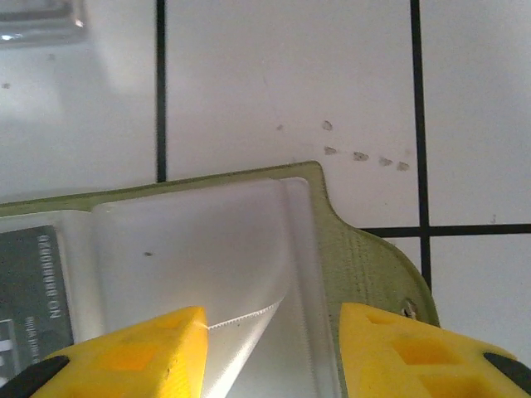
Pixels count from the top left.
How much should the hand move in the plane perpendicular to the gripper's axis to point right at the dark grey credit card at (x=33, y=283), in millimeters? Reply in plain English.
Before approaching the dark grey credit card at (x=33, y=283), the arm must first move 77mm to the left and 2mm up.
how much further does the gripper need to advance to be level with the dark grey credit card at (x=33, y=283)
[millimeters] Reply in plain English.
Along the gripper's pointing direction, the dark grey credit card at (x=33, y=283) lies ahead of the fingertips by 14mm.
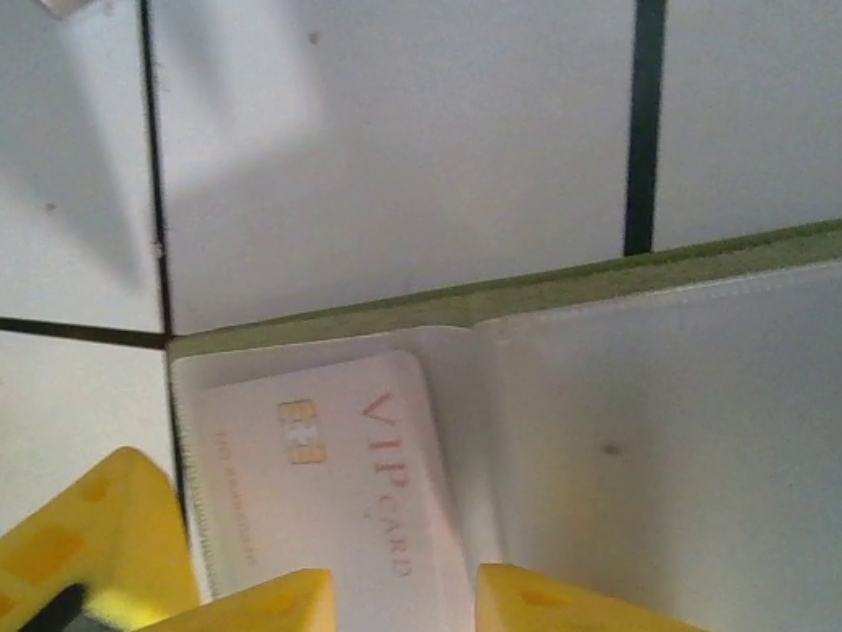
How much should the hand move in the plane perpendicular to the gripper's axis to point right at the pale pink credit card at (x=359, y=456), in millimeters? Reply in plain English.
Before approaching the pale pink credit card at (x=359, y=456), the arm must first move 8mm to the left and 5mm up.
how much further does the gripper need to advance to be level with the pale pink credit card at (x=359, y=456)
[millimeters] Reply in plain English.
Along the gripper's pointing direction, the pale pink credit card at (x=359, y=456) lies ahead of the fingertips by 29mm.
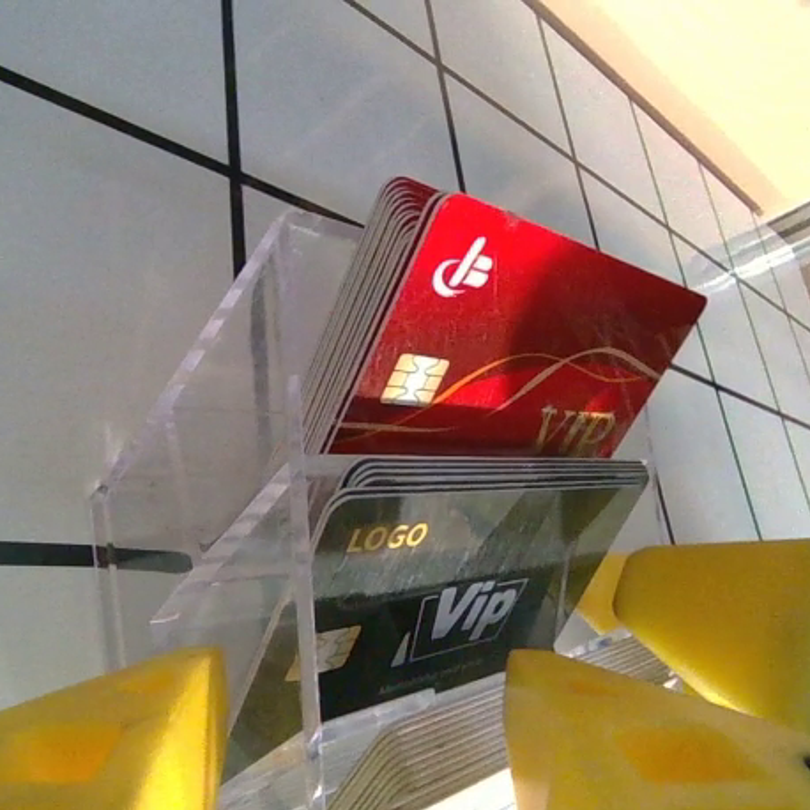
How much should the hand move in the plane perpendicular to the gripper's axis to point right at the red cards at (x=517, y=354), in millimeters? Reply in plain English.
Before approaching the red cards at (x=517, y=354), the arm must first move 25mm to the right and 32mm up.
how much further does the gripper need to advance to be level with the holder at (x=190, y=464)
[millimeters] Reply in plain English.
Along the gripper's pointing direction, the holder at (x=190, y=464) lies ahead of the fingertips by 52mm.
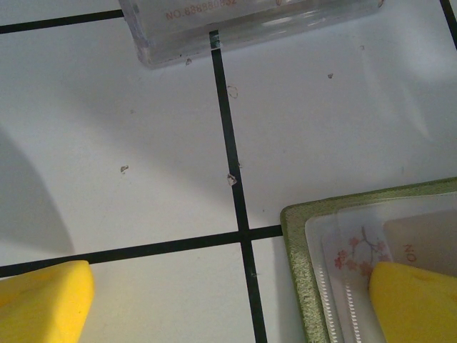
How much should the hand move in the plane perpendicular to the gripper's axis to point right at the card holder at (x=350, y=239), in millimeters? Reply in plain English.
Before approaching the card holder at (x=350, y=239), the arm must first move 42mm to the right and 7mm up.
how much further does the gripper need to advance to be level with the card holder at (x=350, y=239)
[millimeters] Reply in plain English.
Along the gripper's pointing direction, the card holder at (x=350, y=239) lies ahead of the fingertips by 10mm.
